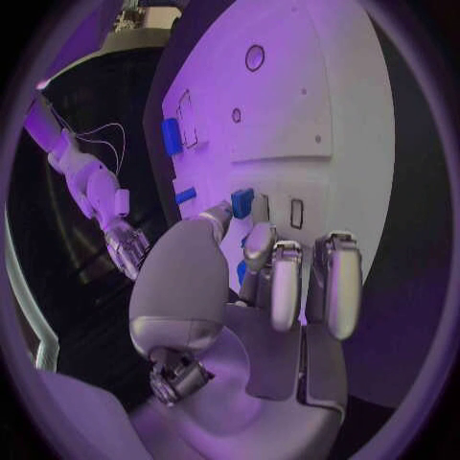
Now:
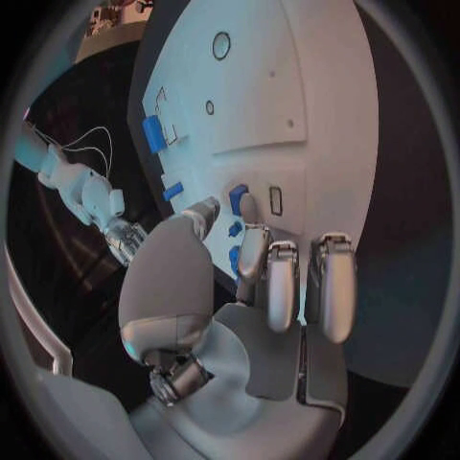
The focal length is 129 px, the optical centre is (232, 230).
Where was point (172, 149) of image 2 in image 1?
[190, 153]
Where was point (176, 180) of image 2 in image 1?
[189, 185]
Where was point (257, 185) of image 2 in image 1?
[278, 196]
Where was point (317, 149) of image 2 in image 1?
[340, 167]
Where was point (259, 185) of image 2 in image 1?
[280, 196]
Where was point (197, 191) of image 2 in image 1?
[211, 198]
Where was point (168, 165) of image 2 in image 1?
[181, 169]
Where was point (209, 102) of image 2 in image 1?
[236, 109]
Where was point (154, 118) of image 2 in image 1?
[173, 121]
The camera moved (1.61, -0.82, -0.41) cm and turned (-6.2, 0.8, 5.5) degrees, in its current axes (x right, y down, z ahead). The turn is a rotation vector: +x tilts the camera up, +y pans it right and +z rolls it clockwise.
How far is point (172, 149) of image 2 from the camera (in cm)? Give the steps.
In image 1: (190, 153)
Lens distortion: too large to triangulate
Estimated depth: about 21.1 cm
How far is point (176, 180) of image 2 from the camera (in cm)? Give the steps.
In image 1: (189, 185)
Lens distortion: too large to triangulate
Estimated depth: about 25.1 cm
